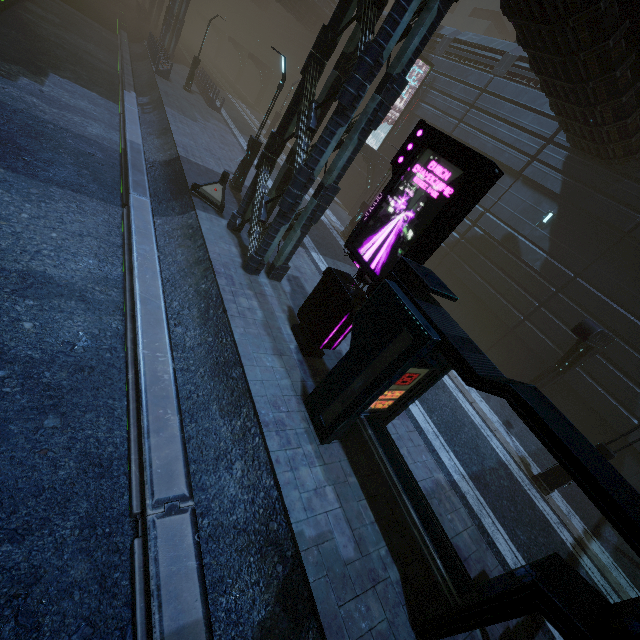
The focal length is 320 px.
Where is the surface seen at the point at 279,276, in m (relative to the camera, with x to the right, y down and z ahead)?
(-1.38, -1.49, 10.94)

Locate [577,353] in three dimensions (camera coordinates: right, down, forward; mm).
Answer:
(10712, 1394, 13312)

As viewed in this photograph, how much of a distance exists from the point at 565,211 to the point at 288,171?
13.9 metres

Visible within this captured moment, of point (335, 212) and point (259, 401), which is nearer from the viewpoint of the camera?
point (259, 401)

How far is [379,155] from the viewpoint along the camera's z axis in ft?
76.1

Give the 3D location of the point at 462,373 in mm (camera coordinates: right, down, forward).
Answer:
(2291, 860, 5145)

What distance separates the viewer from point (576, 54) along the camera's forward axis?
31.1 feet

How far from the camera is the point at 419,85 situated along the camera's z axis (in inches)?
900

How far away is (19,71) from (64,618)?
20661mm

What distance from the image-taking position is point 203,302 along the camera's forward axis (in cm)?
893

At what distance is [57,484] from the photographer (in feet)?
16.0

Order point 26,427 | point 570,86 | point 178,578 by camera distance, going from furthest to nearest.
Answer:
1. point 570,86
2. point 26,427
3. point 178,578

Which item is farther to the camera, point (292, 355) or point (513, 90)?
point (513, 90)

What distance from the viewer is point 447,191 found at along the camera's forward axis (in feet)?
21.0

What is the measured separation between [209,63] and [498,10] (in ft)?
137

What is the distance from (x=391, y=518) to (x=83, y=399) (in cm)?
642

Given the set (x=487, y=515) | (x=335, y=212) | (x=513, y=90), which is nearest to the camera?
(x=487, y=515)

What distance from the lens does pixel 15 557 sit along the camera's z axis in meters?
4.13

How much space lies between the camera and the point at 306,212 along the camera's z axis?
9695 millimetres

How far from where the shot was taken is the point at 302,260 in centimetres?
1377

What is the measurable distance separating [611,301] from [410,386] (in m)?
13.2

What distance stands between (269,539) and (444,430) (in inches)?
268

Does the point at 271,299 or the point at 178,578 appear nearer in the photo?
the point at 178,578
